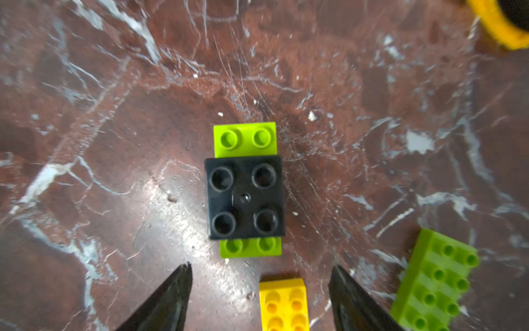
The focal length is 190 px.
### What direction should the gripper shift laterally to get closer to the green brick located at 443,260?
right

### versus the green brick located at 443,260, is the black square farther or closer in camera depth?
closer

### Which direction, right or left, gets the black square over to the green brick located at 443,260?
right

